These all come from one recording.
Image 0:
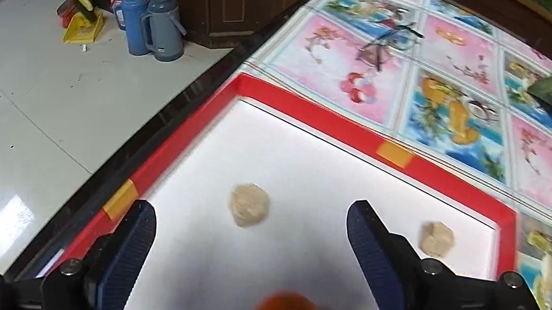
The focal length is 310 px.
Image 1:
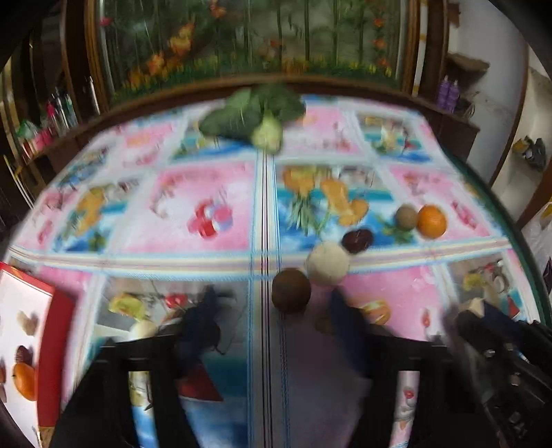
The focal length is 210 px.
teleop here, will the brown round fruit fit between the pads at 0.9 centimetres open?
Nope

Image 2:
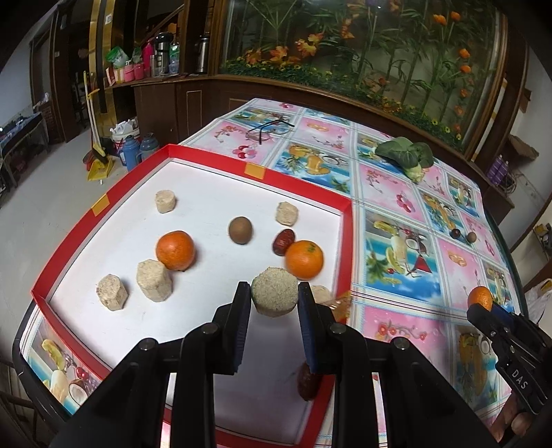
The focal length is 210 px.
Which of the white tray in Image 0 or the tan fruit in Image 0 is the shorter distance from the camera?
The tan fruit

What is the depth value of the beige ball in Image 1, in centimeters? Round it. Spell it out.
Thirteen centimetres

